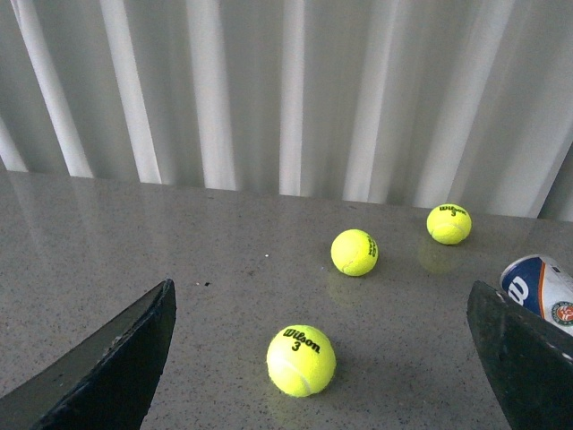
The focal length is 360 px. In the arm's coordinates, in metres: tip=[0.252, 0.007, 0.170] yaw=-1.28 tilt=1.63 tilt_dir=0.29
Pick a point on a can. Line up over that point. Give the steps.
Can: pixel (534, 279)
Going straight down, the gripper lands: below the image
Offset right in the image ≈ 0.281 m
Offset up in the image ≈ 0.249 m
Image right, in the arm's axes = (cos(yaw), sin(yaw)) = (cos(-1.28), sin(-1.28)) = (0.287, -0.958)
Image up, in the arm's axes = (-sin(yaw), cos(yaw)) = (0.958, 0.287)
Move = offset right × image right + offset up × image up = 0.281 × (0.287, -0.958) + 0.249 × (0.958, 0.287) = (0.319, -0.198) m
Target = tip + move = (0.252, 0.007) + (0.319, -0.198) = (0.571, -0.191) m
Length of the move = √(0.319² + (-0.198)²) = 0.375 m
Lined up before the move (within 0.02 m)? 0.375 ≥ 0.02, so no
